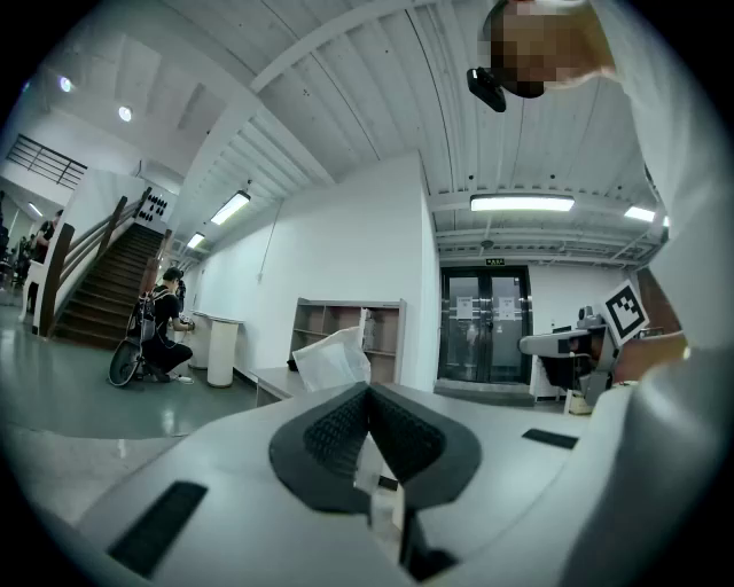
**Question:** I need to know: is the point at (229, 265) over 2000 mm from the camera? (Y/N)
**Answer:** Y

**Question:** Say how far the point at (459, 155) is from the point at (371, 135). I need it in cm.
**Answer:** The point at (459, 155) and the point at (371, 135) are 95 cm apart.

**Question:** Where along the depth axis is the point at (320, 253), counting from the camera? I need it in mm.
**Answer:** The camera sees the point at (320, 253) at a depth of 1651 mm.

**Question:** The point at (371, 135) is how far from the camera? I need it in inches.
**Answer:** The camera is separated from the point at (371, 135) by 54 in.

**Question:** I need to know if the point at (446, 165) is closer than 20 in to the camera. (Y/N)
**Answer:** N

